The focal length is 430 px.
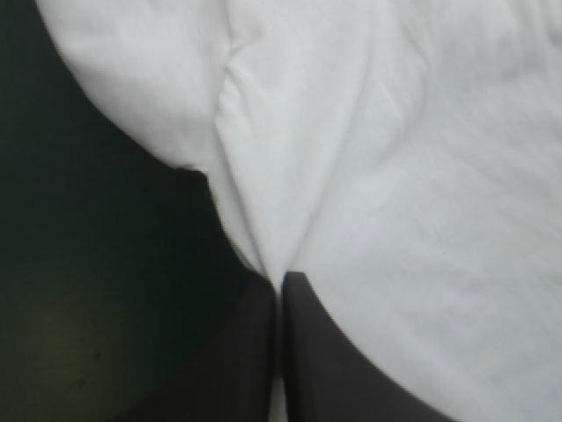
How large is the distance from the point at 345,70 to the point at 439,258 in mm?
100

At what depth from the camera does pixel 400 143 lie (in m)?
0.207

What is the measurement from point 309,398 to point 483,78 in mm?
202

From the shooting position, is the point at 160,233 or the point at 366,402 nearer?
the point at 366,402

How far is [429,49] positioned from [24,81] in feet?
0.614

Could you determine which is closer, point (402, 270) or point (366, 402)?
point (366, 402)

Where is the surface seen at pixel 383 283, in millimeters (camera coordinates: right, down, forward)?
(47, 33, 202)

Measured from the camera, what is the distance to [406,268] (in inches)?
8.14

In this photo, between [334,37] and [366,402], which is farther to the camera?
[334,37]

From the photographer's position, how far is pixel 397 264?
8.08 inches

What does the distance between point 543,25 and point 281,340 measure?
20.5 centimetres

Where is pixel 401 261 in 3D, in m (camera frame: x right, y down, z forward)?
(0.056, 0.023, 0.206)

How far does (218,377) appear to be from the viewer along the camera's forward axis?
0.071 metres

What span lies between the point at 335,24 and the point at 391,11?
0.100ft

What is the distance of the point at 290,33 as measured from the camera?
0.608 ft

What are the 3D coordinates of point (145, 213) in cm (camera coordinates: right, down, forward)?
(-6.3, 0.1, 20.3)

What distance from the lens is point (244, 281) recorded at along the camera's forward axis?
20.8 centimetres

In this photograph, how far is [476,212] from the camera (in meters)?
0.218

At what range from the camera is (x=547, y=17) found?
212 mm

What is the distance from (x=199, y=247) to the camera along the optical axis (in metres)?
0.205

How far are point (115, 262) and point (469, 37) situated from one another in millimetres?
199
